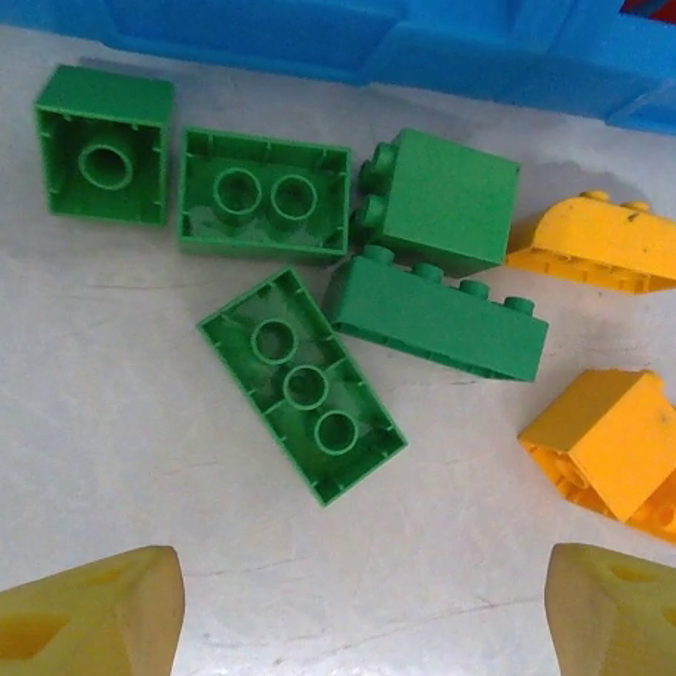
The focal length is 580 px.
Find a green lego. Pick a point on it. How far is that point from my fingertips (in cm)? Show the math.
Where the fingertips would meet: at (363, 576), depth: about 9.3 cm
Green lego: at (272, 339), depth: about 17.3 cm
Ahead = object depth - fingertip depth = 17.3 - 9.3 = 8.0 cm
Right of the fingertips: about -2.6 cm
Down from the fingertips: about -4.0 cm
Distance = sqrt(ahead^2 + right^2 + down^2) = sqrt(8.0^2 + (-2.6)^2 + (-4.0)^2) = 9.3 cm
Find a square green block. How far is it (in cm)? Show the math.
Location: (102, 119)
Opposite edges: (98, 218), (106, 72)
Span in the image = sqrt((106 - 98)^2 + (218 - 72)^2) = 146 px
Physical span: about 4.0 cm
Distance = focal length * physical span / span in the image = 580 * 4.0 / 146 = 15.9 cm
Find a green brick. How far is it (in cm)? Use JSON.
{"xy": [398, 309], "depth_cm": 16.4}
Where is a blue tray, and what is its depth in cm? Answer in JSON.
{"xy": [582, 58], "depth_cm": 15.3}
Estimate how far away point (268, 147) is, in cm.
16.3
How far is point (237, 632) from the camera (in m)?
0.18
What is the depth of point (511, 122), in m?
0.21
